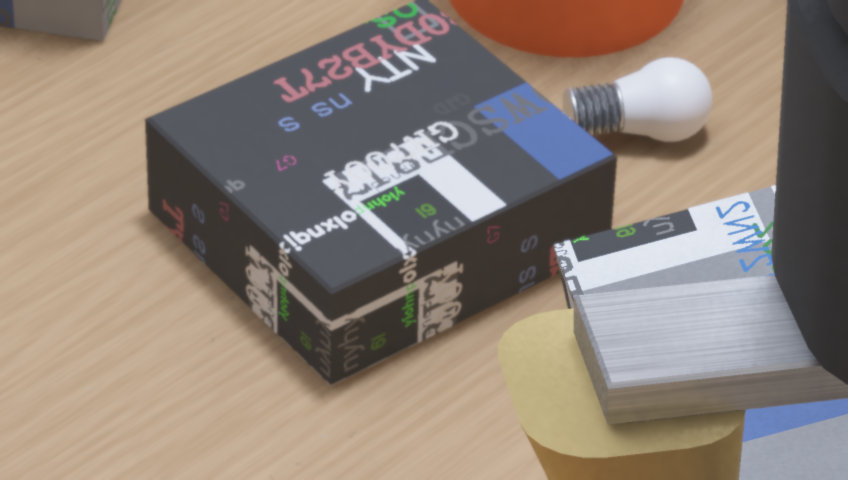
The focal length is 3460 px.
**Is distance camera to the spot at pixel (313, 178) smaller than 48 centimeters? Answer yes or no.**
No.

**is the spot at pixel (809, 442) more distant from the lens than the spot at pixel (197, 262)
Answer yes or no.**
No.

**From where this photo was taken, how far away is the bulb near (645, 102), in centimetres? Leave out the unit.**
80.4

